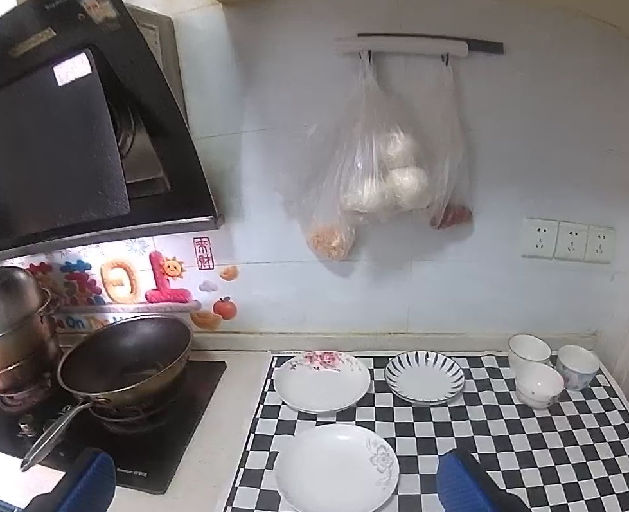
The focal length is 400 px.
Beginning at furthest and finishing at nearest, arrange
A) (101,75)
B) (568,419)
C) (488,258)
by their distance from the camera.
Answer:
1. (488,258)
2. (568,419)
3. (101,75)

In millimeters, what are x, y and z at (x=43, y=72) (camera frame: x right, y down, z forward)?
(-425, -333, 493)

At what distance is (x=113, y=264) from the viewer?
3.042 feet

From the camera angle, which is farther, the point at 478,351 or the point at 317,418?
the point at 478,351

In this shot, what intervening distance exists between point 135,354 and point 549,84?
1069mm

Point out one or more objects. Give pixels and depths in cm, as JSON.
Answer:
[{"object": "black-and-white checked cloth", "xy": [559, 464], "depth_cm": 54.5}]

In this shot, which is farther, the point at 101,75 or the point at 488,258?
the point at 488,258

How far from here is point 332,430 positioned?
0.657 meters

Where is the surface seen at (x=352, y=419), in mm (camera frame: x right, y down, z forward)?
(77, 308, 711)

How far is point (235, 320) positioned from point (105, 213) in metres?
0.440

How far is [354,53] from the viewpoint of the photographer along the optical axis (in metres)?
0.699

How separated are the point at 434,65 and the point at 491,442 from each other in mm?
706

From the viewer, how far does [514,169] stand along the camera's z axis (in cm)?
74.4

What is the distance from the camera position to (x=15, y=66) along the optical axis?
0.454 m

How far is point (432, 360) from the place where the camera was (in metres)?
0.849

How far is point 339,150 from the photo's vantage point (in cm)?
70.0

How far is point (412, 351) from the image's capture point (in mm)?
909

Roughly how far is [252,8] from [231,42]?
0.085 m
